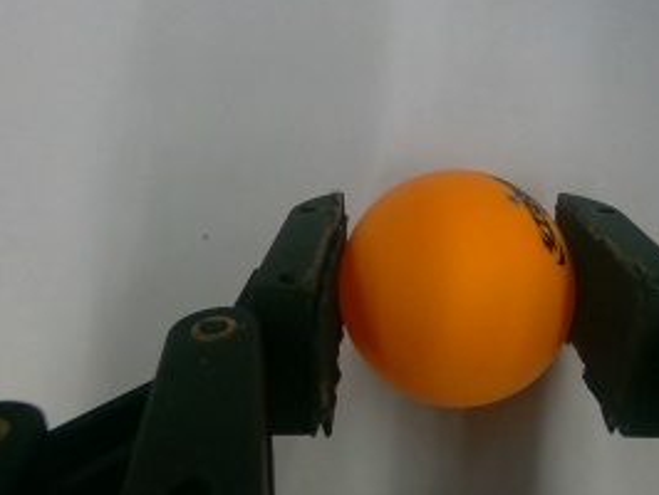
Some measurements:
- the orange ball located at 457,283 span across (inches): 1.3
